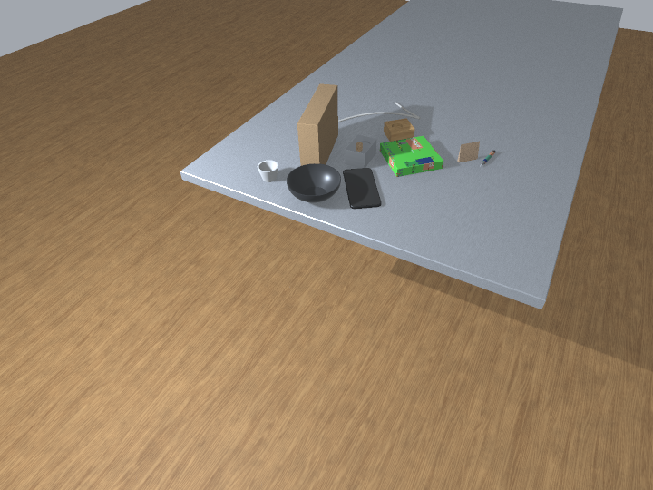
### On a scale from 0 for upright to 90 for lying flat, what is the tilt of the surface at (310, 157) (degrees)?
0

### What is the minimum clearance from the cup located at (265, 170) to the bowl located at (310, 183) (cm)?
5.0

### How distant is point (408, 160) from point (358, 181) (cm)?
14.8

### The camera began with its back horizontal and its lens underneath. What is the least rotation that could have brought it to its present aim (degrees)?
46

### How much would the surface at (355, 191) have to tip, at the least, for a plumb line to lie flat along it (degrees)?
90

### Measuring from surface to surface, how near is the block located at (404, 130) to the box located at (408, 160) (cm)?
3.0

